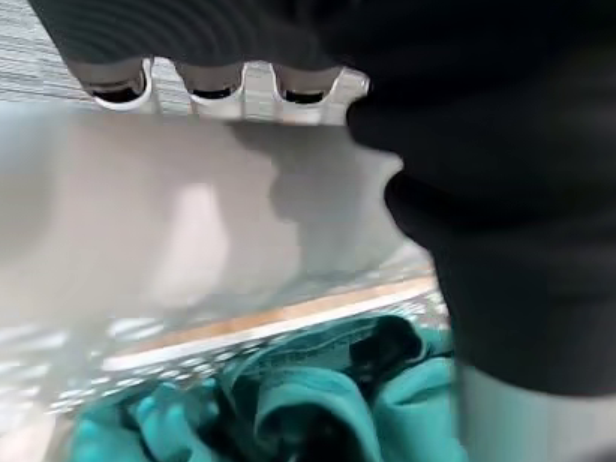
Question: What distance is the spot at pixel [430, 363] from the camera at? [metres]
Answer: 0.15 m

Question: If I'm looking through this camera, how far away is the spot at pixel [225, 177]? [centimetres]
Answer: 9 cm

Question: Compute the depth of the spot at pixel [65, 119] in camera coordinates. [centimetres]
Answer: 7 cm

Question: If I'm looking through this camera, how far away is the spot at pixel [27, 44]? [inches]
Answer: 23 in

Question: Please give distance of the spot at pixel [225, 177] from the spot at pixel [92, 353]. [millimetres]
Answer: 52 mm

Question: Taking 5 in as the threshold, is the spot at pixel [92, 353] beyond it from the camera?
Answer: no

